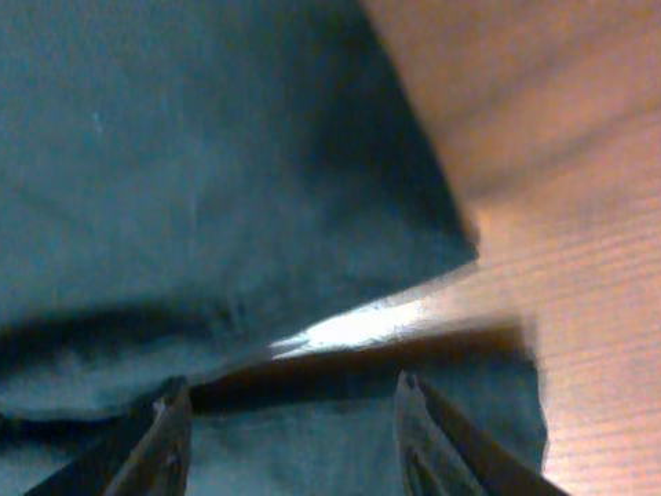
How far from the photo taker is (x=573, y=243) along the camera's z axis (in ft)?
0.475

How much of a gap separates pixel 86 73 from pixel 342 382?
0.145 metres

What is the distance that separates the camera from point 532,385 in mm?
155

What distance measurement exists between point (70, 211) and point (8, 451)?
0.396 feet

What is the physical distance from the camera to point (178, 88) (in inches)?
5.85

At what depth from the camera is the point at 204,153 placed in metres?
0.152

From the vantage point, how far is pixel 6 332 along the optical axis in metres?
0.181

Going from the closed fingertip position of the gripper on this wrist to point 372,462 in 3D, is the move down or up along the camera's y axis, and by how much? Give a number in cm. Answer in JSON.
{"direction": "down", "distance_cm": 4.6}

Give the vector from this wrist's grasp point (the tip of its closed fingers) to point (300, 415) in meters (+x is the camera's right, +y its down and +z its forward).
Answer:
(-0.002, 0.029, 0.074)

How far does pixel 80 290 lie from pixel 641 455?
8.29 inches

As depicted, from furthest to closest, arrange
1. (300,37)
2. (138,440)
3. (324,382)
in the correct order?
1. (324,382)
2. (300,37)
3. (138,440)

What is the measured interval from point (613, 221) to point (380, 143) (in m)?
0.074

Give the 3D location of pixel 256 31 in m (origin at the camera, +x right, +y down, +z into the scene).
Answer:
(-0.024, -0.070, 0.141)

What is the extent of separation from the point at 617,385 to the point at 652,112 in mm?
85

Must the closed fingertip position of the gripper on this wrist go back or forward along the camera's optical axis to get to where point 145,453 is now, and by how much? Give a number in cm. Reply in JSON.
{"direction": "back", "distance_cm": 3.1}

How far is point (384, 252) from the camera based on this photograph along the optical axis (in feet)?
0.497

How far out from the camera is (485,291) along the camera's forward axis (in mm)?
151

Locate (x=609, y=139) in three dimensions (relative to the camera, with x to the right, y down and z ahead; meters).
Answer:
(0.081, -0.032, 0.137)

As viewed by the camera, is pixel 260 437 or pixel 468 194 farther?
pixel 260 437

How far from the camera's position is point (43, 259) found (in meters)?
0.171

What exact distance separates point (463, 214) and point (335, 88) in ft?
0.187

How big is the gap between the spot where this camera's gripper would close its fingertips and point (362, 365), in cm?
7.2

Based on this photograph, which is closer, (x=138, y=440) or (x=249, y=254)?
(x=138, y=440)

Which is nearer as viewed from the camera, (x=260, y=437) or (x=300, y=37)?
(x=300, y=37)

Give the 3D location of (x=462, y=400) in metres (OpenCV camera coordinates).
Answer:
(0.045, 0.053, 0.159)

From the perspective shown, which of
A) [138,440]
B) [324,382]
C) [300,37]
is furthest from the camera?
[324,382]

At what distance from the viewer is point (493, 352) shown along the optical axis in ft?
0.511
